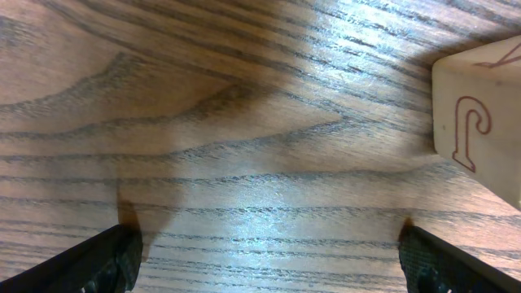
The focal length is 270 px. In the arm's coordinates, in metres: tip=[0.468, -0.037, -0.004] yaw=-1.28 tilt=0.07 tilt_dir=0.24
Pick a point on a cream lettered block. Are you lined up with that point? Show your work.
Cream lettered block: pixel (476, 76)
Where the gripper would land: (258, 238)
Gap right in the image ≈ 0.047 m
Gap up in the image ≈ 0.061 m
Image right, in the arm's axes = (cos(yaw), sin(yaw)) = (cos(-1.28), sin(-1.28)) = (0.287, -0.958)
Image up, in the arm's axes = (-sin(yaw), cos(yaw)) = (0.958, 0.287)
Move = gap right × image right + gap up × image up = 0.047 × (0.287, -0.958) + 0.061 × (0.958, 0.287) = (0.072, -0.028) m
Goal = tip + move = (0.468, -0.037) + (0.072, -0.028) = (0.540, -0.065) m
Length of the move = √(0.072² + (-0.028)²) = 0.077 m
Lined up (within 0.02 m)? 0.077 ≥ 0.02, so no
